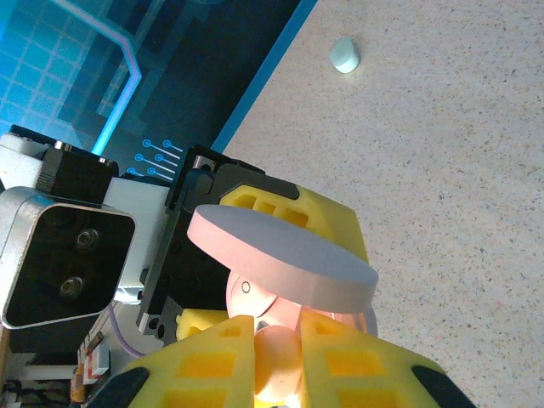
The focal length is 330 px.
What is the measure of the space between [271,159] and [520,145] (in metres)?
0.37

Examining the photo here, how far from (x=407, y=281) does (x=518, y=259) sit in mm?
107

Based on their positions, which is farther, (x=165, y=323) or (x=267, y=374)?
(x=165, y=323)

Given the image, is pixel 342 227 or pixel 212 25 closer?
pixel 342 227

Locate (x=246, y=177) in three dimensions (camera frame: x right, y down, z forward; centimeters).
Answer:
(-1.1, -1.2, 13.8)

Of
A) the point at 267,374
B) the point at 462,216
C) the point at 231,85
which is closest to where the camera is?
the point at 267,374

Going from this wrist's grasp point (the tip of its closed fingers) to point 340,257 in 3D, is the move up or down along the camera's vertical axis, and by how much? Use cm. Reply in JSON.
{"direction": "up", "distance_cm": 2.0}

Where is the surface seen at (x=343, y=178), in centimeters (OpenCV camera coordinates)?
(10.1, -4.2, 47.7)

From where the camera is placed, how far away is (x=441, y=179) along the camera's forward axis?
379mm

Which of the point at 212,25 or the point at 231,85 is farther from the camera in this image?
the point at 231,85

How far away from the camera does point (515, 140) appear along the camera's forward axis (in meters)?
0.34

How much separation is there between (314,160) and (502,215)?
0.897ft

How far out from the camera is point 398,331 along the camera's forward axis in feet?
1.18

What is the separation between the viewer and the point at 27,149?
180 millimetres

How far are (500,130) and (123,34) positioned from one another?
61.9cm

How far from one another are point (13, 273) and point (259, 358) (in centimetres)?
11.1

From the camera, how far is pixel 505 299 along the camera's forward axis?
303 mm

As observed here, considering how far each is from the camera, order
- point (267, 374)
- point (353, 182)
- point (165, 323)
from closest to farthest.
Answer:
point (267, 374) → point (165, 323) → point (353, 182)

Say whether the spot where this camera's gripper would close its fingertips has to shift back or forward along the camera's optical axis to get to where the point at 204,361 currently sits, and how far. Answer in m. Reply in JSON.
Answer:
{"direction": "back", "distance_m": 0.023}

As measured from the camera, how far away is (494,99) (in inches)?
14.35

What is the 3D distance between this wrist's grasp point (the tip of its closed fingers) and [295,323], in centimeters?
1.0

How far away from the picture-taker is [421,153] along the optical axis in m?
0.41

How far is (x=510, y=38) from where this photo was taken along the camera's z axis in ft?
1.22

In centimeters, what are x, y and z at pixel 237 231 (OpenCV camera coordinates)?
(-1.0, 0.6, 8.9)

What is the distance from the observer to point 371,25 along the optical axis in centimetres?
53.2

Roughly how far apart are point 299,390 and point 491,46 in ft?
1.49

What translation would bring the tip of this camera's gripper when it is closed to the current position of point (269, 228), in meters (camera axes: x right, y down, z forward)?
(-0.003, -0.028, 0.006)
